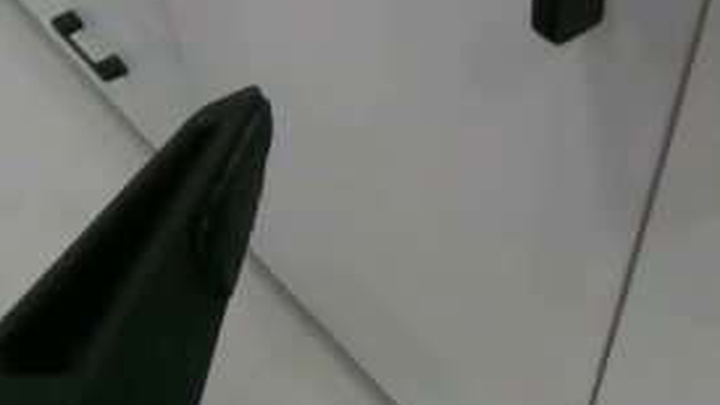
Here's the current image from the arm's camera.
measured depth of the surface at (450, 195)	396 mm
the surface at (345, 295) vs the surface at (306, 358) closest	the surface at (345, 295)
distance camera to the surface at (419, 103)	372 mm
depth to the surface at (561, 395)	415 mm
depth of the surface at (695, 1)	210 mm
camera depth of the surface at (61, 46)	1101 mm
3D dist the surface at (419, 103) to the surface at (306, 358)	506 mm
line length the surface at (345, 295) to the surface at (695, 1)	446 mm
